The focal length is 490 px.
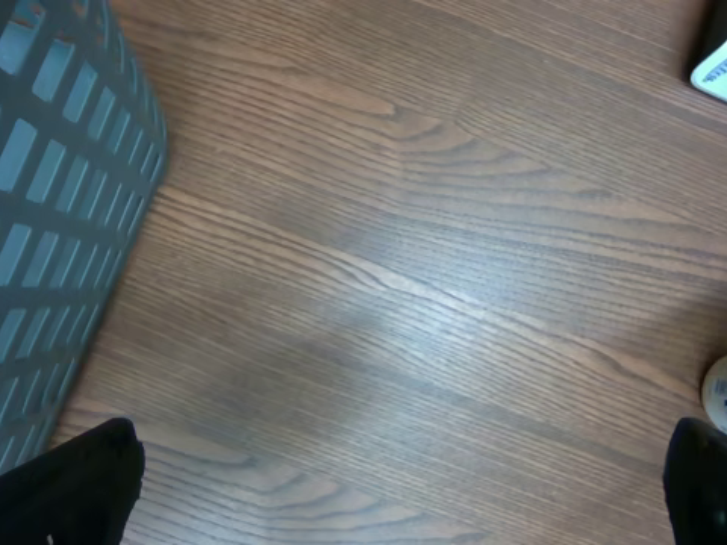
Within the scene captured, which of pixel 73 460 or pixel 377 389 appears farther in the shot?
pixel 377 389

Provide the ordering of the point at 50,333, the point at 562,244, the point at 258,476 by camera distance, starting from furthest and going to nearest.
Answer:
the point at 562,244
the point at 258,476
the point at 50,333

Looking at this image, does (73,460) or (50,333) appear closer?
(73,460)

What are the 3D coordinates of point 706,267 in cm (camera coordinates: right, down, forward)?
(28.1, -0.4, 39.0)

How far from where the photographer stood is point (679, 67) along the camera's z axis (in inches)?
15.84

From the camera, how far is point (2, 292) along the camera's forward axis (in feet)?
0.664

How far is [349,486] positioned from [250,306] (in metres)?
0.151

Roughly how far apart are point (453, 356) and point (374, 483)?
110mm

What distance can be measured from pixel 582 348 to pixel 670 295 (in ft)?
0.284

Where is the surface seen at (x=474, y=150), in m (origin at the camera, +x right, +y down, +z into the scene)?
(0.088, -0.096, 0.386)

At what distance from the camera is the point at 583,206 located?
15.25 inches

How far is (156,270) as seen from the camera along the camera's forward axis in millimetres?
364

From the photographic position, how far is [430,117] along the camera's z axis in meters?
0.386

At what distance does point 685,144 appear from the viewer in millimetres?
397

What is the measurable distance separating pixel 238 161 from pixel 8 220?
0.199m

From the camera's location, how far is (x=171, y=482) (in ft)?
1.160

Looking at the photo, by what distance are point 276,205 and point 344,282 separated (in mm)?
77

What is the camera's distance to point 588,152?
39.1 cm

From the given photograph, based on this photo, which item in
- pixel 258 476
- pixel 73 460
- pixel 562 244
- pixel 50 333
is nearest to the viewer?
pixel 73 460

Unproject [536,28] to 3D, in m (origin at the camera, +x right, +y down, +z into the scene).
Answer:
(0.143, -0.201, 0.397)

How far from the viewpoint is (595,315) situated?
38.1 cm

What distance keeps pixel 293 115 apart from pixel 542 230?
0.214m

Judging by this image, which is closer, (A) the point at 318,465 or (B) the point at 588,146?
(A) the point at 318,465
